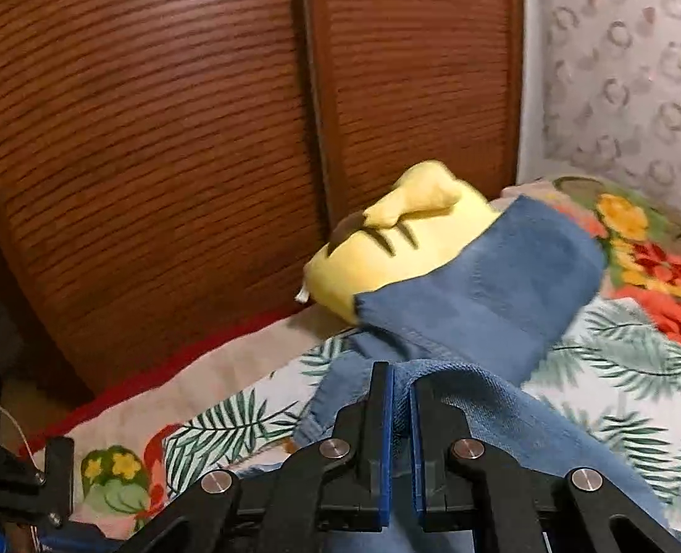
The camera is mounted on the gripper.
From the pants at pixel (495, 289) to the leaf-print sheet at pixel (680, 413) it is 27cm.
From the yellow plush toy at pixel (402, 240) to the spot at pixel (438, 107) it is 48cm.
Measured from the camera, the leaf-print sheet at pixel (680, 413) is 29cm away.
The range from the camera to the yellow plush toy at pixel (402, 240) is 74cm.
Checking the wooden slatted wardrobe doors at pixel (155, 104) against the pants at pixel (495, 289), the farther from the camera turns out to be the wooden slatted wardrobe doors.
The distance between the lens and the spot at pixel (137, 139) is 60cm.
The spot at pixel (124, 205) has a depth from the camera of 64cm.
